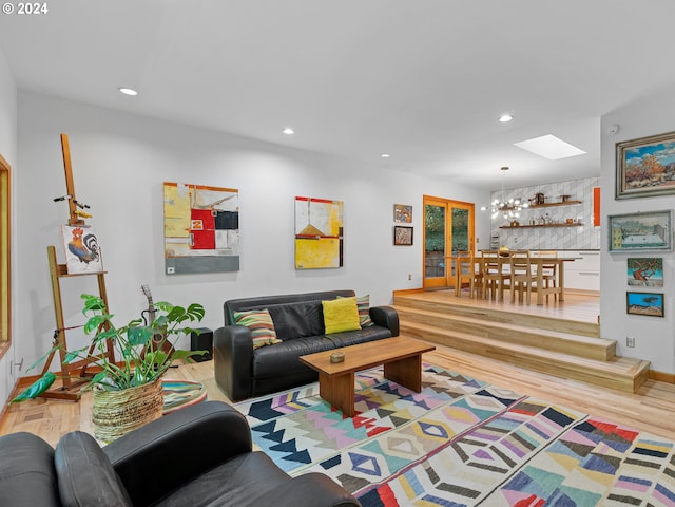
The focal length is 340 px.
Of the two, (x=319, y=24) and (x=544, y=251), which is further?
(x=544, y=251)

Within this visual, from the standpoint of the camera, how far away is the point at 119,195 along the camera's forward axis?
12.5 feet

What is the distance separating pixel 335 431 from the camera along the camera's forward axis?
250 centimetres

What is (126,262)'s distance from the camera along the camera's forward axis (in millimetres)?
3836

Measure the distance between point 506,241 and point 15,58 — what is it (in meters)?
9.06

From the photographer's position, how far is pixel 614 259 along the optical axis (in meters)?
3.78

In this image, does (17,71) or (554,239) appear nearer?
(17,71)

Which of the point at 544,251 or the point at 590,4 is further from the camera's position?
the point at 544,251

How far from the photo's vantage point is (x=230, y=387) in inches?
119

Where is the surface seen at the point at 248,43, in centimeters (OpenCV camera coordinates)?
(-66, -156, 256)

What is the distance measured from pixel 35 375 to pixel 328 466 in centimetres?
314

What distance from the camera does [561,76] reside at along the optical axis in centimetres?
300

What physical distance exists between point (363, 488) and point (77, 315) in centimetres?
336

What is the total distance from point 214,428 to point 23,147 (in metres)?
3.59

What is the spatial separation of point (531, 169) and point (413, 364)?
16.2 ft

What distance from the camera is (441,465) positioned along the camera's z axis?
2.12 metres

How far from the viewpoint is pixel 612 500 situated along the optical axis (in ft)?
6.02

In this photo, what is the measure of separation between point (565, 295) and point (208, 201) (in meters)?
6.72

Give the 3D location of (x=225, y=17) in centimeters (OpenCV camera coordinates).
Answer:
(-74, -155, 227)

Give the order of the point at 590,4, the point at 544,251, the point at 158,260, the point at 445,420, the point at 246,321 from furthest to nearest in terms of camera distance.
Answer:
the point at 544,251
the point at 158,260
the point at 246,321
the point at 445,420
the point at 590,4

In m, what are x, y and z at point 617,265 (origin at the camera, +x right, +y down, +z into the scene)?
(3.05, 0.13, 3.75)

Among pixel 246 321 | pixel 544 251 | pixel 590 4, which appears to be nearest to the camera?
pixel 590 4

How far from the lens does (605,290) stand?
3.84 m
